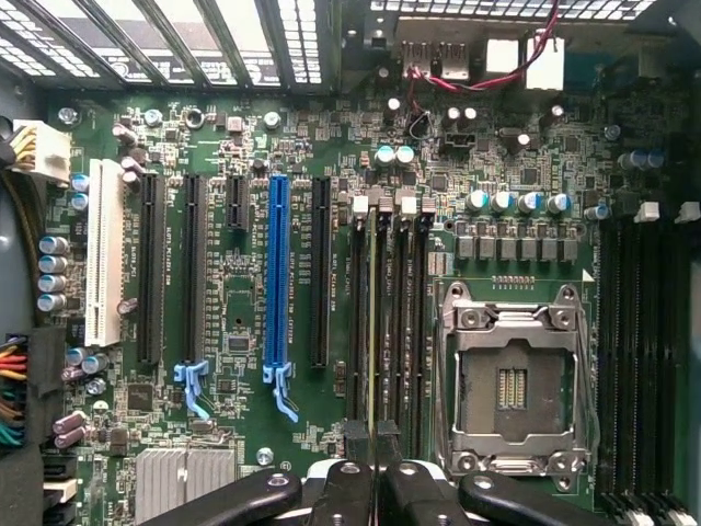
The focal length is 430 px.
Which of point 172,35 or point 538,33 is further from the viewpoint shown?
point 538,33

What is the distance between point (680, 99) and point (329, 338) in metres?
0.217

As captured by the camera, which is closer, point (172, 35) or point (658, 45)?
point (172, 35)

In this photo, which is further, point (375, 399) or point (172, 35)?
point (375, 399)

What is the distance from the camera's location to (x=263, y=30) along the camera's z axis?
0.156m

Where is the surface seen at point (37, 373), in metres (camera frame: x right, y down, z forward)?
(-0.139, 0.047, 0.190)

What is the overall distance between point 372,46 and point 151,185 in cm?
12.0

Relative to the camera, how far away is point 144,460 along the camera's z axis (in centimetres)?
20.2

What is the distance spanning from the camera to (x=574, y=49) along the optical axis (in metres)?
0.200

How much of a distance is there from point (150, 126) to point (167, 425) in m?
0.148

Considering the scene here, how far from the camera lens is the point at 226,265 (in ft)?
0.697

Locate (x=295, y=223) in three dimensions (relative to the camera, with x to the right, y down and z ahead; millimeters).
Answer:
(-27, -22, 213)

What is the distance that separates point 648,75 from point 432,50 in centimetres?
9.9

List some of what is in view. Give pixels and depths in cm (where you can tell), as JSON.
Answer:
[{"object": "ram", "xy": [371, 329]}, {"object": "silver-framed processor socket", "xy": [510, 384], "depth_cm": 21.3}]

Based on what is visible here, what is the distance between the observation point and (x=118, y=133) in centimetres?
20.0

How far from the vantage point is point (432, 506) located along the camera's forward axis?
0.090 m

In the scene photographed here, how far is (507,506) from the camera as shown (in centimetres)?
9.0

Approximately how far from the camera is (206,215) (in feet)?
0.695
